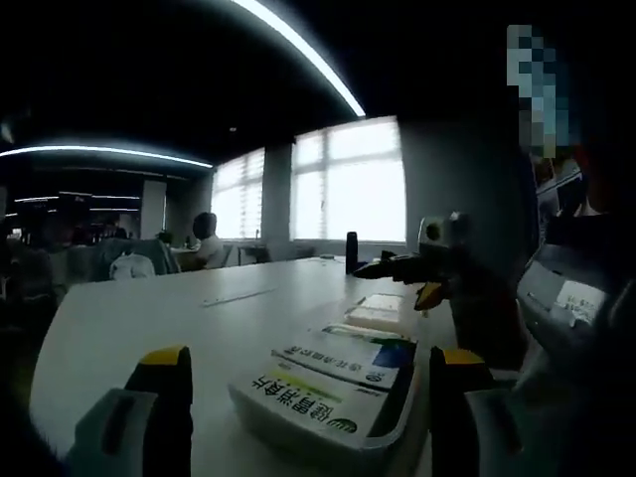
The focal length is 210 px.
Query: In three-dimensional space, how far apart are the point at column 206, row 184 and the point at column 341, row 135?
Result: Around 11.8 feet.
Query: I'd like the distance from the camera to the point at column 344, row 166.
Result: Around 9.2 feet.
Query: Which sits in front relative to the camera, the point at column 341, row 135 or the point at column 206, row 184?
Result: The point at column 341, row 135.
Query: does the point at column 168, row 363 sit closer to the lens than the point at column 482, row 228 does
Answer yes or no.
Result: Yes.
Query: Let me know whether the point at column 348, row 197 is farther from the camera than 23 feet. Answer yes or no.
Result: No.
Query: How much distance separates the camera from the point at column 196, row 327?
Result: Around 1.2 feet.
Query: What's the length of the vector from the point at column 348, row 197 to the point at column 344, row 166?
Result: Around 1.5 feet.
